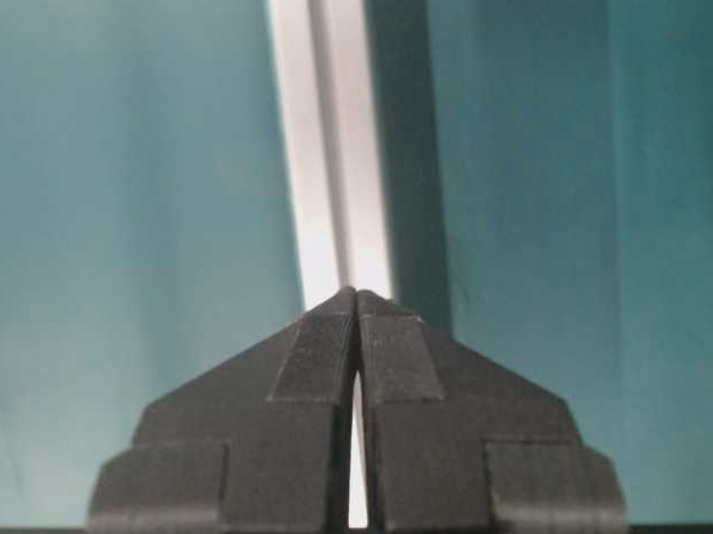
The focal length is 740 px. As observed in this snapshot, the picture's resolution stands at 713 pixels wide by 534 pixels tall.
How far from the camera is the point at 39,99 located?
0.300 meters

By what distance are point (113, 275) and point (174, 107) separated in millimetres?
76

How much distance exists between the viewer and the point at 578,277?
0.983 ft

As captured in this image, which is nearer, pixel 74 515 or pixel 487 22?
pixel 487 22

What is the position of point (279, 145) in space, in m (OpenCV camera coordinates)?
(-0.031, -0.049, 0.298)

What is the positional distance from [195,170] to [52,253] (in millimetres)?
72

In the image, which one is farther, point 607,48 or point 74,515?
point 74,515

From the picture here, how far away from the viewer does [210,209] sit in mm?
304

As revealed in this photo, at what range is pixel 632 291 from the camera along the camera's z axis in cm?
29.9

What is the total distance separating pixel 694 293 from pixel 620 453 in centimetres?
7.5

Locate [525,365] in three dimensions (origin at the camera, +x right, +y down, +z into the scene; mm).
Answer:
(71, 41, 309)

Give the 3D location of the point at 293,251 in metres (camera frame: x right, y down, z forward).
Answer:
(-0.026, -0.006, 0.306)

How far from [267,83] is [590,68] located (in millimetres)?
125

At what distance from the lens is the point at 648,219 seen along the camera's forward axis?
0.293 meters

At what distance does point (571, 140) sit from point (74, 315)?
21.9 centimetres

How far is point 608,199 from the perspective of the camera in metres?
0.292

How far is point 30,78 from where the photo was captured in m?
0.298

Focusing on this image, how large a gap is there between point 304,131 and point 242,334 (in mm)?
90

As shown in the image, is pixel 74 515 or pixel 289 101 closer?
pixel 289 101

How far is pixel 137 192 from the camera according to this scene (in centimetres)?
30.5

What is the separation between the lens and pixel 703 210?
291mm
